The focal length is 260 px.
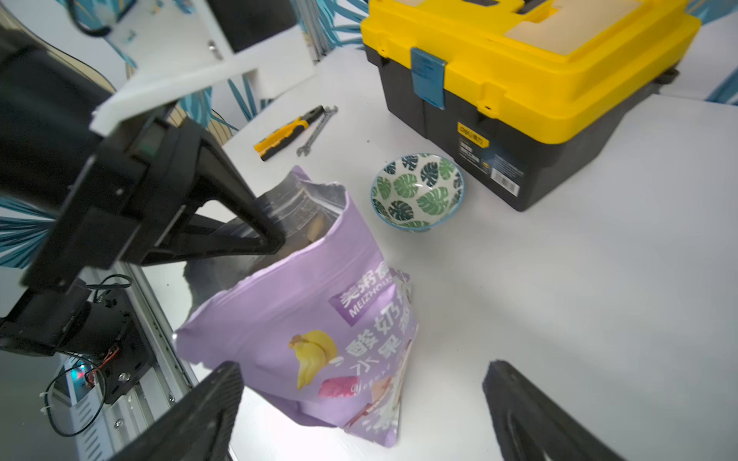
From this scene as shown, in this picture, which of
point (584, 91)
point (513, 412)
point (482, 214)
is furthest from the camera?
point (482, 214)

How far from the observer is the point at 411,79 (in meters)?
0.39

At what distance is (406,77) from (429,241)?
0.24 m

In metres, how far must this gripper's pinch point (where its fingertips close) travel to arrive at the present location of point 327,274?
0.04

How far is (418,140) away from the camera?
0.47 meters

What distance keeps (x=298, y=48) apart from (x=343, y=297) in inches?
4.42

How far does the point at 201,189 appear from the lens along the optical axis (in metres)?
0.13

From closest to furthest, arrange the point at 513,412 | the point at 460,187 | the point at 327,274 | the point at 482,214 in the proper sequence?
1. the point at 513,412
2. the point at 327,274
3. the point at 460,187
4. the point at 482,214

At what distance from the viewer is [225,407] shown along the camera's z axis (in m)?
0.09

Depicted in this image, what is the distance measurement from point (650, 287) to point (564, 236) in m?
0.09

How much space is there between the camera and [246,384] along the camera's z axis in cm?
13.0

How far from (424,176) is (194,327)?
346 millimetres

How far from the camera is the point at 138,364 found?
0.37 m

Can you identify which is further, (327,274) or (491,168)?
(491,168)

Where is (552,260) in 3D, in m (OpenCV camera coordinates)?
(0.226, 0.038, 0.307)

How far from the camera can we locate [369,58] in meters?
0.44

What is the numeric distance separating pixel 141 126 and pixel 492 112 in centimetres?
28.6

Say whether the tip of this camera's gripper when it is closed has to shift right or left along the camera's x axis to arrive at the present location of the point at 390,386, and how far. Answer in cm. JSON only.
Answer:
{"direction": "right", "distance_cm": 2.2}

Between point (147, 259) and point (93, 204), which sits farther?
point (147, 259)

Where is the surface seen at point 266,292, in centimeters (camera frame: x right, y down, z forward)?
(-4.2, 2.7, 11.3)

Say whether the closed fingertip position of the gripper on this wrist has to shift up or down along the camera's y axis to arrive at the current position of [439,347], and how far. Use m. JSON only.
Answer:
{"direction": "down", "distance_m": 0.076}

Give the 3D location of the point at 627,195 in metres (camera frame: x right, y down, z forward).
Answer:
(0.332, -0.036, 0.324)

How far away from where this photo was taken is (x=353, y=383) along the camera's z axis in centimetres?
17.7

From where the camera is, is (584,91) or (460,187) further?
(460,187)

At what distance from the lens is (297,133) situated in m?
0.57

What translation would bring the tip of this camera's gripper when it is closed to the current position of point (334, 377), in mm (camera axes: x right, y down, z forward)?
(-18, 39, 70)

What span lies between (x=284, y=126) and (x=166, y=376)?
0.47 metres
